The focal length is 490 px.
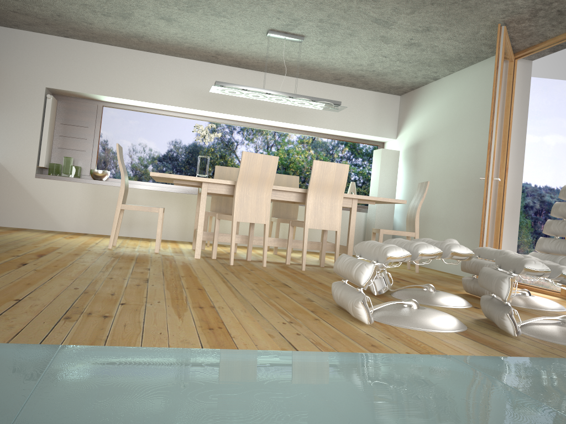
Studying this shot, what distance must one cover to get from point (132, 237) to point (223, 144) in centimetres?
185

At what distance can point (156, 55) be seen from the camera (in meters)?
6.49

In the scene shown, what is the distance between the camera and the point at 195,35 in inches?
223

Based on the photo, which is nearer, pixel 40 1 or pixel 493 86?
pixel 493 86

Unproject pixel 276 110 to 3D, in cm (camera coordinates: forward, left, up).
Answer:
(691, 10, 123)

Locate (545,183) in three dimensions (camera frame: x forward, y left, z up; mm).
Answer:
(17866, -9584, 522)

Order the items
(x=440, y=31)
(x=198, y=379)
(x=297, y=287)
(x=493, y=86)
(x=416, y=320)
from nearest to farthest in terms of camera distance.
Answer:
(x=198, y=379) < (x=416, y=320) < (x=297, y=287) < (x=493, y=86) < (x=440, y=31)

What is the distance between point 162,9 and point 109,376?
443 centimetres

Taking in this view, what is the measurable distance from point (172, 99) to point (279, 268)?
318 centimetres

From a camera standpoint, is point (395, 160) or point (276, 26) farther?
point (395, 160)

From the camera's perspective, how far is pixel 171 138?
695 centimetres

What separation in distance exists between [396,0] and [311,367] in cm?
362

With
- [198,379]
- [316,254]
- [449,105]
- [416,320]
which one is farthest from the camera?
[316,254]

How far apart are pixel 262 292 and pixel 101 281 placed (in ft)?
3.11

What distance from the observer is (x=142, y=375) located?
1390mm

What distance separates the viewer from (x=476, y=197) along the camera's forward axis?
5.41 metres

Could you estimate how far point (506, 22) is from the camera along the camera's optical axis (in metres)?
4.50

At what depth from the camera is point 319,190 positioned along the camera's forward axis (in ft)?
14.9

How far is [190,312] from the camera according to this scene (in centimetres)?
226

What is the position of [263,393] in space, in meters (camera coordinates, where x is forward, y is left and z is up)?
(1.34, 0.05, -0.54)

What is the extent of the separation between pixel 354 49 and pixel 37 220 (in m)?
4.38

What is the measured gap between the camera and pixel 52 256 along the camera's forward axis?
3.73 metres

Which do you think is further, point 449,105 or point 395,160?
point 395,160
